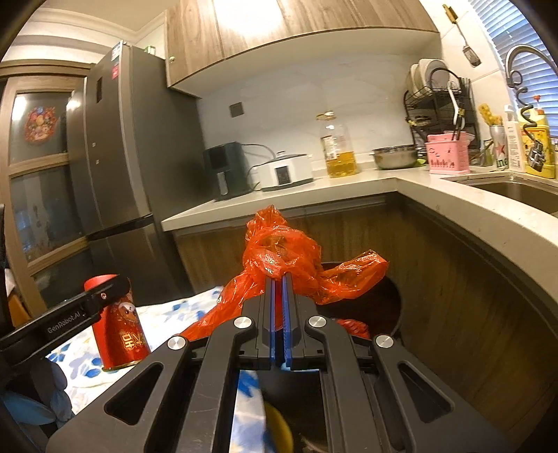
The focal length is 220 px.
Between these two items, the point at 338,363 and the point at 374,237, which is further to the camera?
the point at 374,237

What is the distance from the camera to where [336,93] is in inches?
42.16

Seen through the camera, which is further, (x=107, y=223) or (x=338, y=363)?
(x=107, y=223)

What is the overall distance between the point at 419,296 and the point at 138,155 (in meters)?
1.22

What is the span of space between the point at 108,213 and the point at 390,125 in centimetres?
161.5

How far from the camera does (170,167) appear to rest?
984 millimetres

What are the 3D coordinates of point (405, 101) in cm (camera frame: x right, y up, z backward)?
(76.7, 76.0, -96.3)

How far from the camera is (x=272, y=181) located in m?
0.98

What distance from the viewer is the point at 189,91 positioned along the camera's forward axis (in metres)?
1.07

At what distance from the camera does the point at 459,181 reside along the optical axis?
0.46m

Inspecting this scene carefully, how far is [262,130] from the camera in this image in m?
1.23

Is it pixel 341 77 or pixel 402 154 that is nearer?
pixel 402 154

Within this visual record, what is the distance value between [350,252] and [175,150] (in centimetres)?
101.2

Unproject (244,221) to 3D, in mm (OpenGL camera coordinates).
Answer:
(-128, 24, -820)

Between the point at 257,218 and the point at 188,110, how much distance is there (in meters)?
1.32

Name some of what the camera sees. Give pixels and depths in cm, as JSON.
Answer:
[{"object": "black bin", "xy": [394, 303], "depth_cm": 24.0}, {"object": "orange plastic bag", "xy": [279, 258], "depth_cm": 13.9}]

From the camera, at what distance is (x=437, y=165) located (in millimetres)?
554

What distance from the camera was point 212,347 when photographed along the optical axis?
0.07 meters
